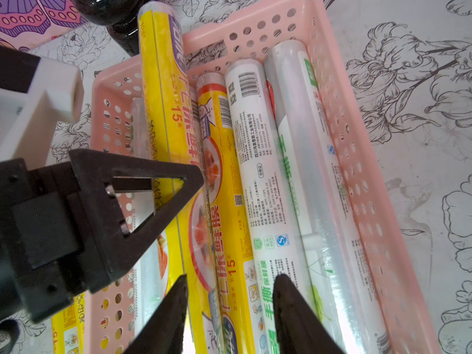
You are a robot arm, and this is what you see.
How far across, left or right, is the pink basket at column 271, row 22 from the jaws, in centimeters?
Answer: Right: 3.8 cm.
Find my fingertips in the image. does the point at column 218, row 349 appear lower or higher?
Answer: Lower.
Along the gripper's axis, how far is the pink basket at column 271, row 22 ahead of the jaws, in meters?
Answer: About 0.180 m.
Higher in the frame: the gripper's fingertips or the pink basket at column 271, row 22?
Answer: The pink basket at column 271, row 22.
